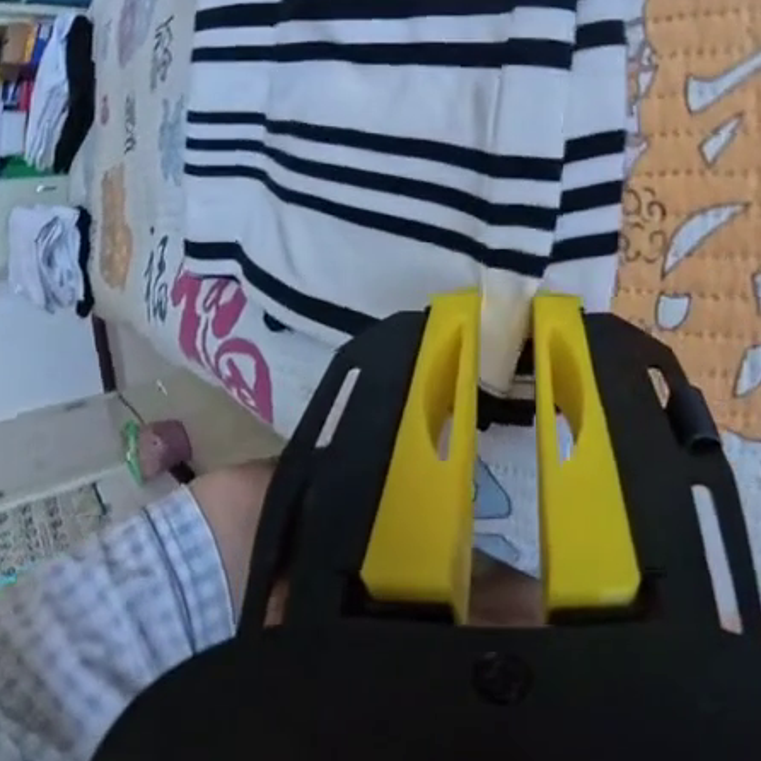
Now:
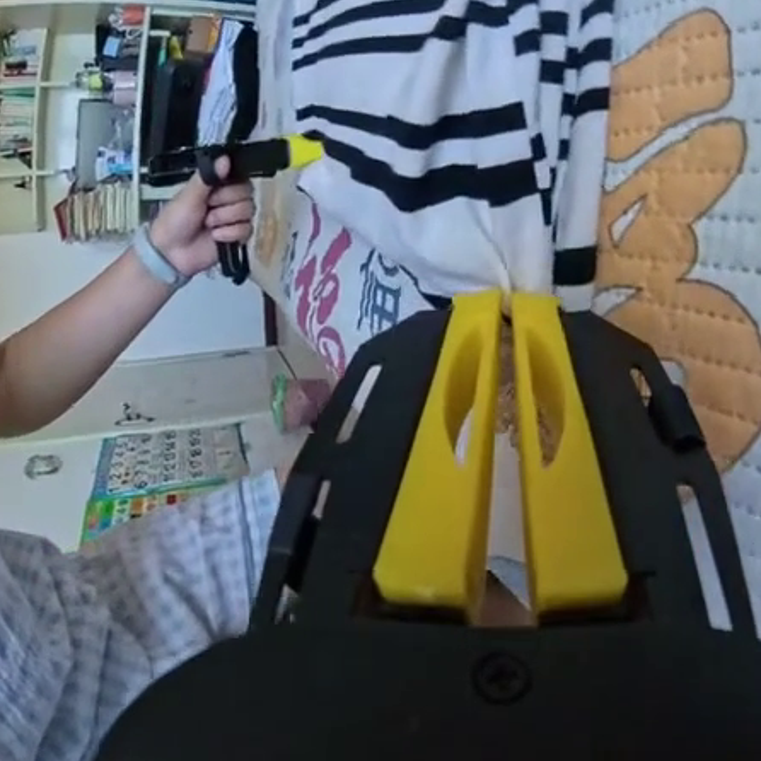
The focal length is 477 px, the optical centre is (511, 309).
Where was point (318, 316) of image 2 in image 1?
[215, 329]
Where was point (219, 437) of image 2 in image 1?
[77, 502]
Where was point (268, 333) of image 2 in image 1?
[105, 377]
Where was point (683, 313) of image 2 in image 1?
out of view
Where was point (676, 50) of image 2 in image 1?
out of view
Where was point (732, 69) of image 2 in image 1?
out of view
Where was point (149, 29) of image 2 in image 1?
out of view
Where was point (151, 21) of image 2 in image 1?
out of view
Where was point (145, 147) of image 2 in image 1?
out of view
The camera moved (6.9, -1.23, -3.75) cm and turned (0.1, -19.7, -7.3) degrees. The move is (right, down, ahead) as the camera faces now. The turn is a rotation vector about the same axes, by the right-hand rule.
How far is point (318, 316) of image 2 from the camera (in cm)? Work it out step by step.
Same point in image 1: (215, 329)
Lens distortion: too large to triangulate
Estimated depth ≈ 37.7 cm
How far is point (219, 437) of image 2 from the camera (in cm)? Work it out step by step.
Same point in image 1: (77, 502)
Lens distortion: too large to triangulate
Estimated depth ≈ 175.0 cm
